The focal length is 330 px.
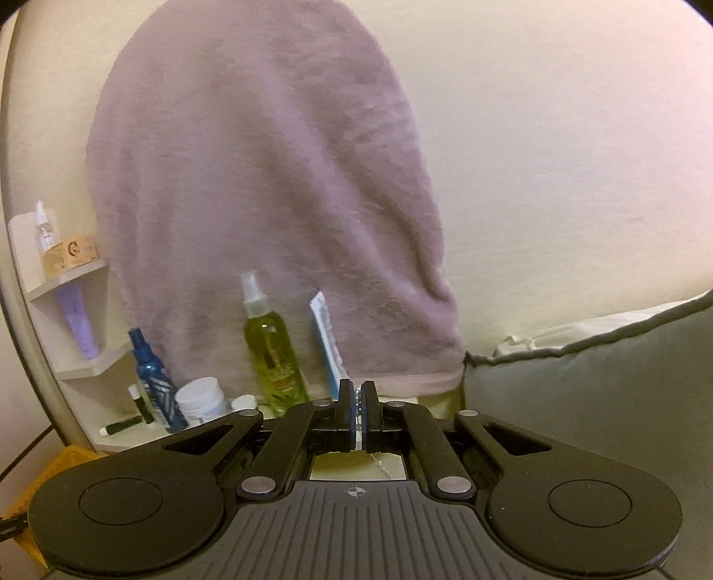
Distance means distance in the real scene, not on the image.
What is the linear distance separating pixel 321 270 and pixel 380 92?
20.2cm

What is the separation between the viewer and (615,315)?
14.73 inches

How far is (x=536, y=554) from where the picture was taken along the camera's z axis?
0.114 ft

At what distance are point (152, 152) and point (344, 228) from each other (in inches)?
10.23

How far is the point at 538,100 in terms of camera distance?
0.311 m

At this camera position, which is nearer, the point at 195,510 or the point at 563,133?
the point at 195,510

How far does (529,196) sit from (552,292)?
0.131 m

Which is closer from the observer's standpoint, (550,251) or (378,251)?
(378,251)

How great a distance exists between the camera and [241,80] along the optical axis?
29.0 centimetres

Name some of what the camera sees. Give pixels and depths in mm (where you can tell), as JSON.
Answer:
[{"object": "fine silver bead chain", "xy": [358, 397]}, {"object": "hanging towel", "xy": [267, 200], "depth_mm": 332}]

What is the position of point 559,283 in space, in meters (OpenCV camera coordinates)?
(0.272, -0.033, 0.385)

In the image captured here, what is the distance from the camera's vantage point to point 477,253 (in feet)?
1.246

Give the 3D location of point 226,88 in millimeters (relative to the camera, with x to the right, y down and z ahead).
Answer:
(-143, -244, 293)

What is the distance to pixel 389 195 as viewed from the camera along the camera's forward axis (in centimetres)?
32.1

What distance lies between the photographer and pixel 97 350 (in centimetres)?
38.1

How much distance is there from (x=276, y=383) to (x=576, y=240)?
1.362 feet

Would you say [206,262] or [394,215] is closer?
[394,215]

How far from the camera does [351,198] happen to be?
0.326 metres
